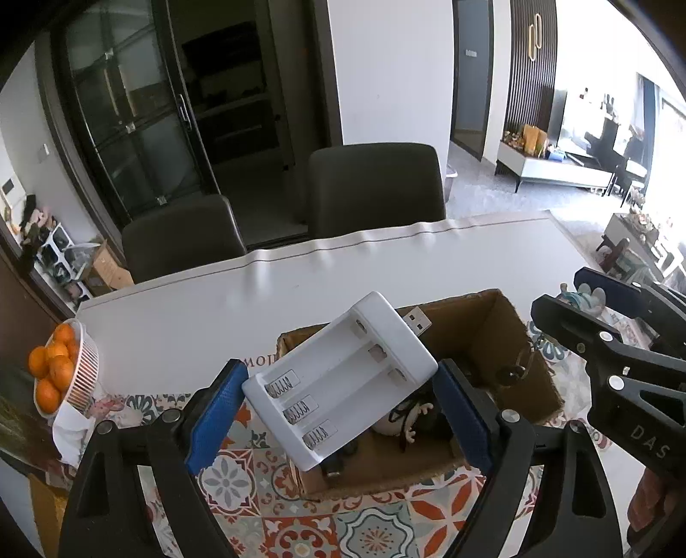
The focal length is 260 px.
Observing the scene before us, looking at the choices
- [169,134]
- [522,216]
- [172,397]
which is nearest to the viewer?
[172,397]

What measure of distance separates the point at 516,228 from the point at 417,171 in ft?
0.990

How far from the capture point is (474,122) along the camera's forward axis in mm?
2515

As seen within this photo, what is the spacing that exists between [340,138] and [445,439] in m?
1.271

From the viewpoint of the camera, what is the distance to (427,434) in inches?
10.16

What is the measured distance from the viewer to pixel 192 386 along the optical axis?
364 millimetres

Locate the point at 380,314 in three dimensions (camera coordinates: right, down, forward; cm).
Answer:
(1.7, 1.0, 11.3)

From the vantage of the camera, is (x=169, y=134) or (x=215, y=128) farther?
(x=215, y=128)

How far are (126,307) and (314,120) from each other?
1258 millimetres

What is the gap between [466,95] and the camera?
7.765 ft

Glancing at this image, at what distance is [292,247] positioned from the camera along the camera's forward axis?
544 millimetres

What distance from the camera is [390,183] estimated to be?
0.656 metres

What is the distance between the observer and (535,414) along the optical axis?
18.8 centimetres

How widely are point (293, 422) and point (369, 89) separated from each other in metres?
1.314

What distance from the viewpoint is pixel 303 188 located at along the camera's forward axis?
5.040 ft

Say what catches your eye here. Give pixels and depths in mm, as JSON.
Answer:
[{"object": "white battery charger", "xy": [339, 382], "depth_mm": 109}]

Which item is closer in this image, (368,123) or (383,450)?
(383,450)

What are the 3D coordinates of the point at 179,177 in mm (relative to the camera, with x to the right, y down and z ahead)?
(-928, -660, 1214)
